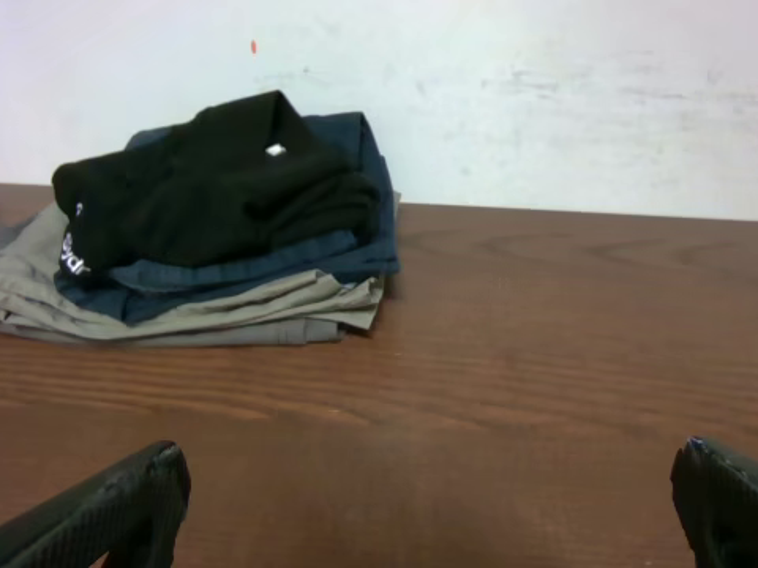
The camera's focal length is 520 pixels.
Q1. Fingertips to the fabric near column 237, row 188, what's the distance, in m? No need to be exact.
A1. 0.33 metres

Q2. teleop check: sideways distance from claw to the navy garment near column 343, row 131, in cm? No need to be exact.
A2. 9 centimetres to the left

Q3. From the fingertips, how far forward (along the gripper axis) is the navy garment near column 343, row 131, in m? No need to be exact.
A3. 0.43 metres

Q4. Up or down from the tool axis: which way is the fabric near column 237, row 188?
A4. down

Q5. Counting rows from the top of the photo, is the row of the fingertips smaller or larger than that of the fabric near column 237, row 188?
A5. larger

